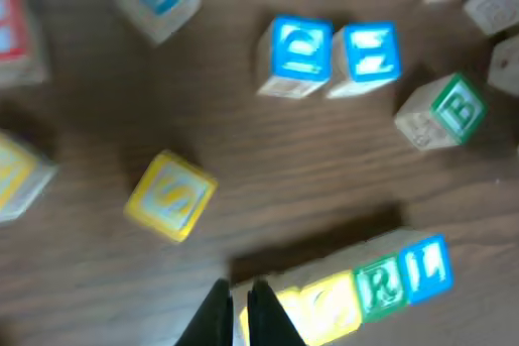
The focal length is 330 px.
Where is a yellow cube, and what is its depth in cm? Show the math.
Position in the image: (173, 191)
Edge pixels: (152, 227), (189, 165)
Size in pixels = √((189 − 152)² + (227 − 165)²) = 72 px
Real size ≈ 3.2 cm
Depth = focal length × real size ÷ size in pixels = 330 × 3.2 ÷ 72 = 14.7 cm
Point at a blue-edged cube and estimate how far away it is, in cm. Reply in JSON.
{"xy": [294, 62], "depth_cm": 16.2}
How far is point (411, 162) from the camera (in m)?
0.212
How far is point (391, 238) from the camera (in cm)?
19.7
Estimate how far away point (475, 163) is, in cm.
22.5
